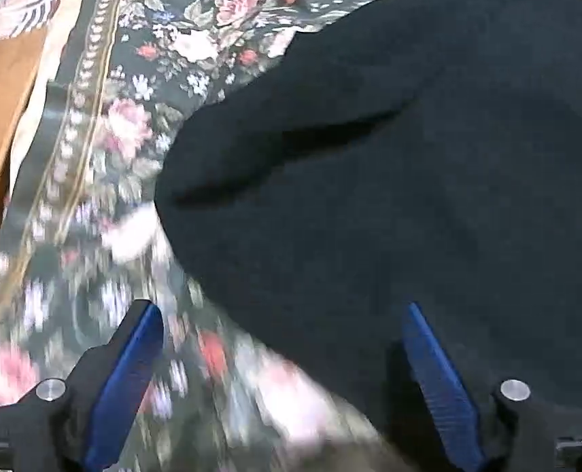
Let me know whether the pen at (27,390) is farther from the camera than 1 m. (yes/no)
I can't see the pen here.
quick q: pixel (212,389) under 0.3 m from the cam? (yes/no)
yes
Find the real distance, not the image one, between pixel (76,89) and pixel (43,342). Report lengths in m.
It comes to 0.254 m.
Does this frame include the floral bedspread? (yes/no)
yes
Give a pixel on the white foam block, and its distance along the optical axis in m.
The camera can't see the white foam block from here.
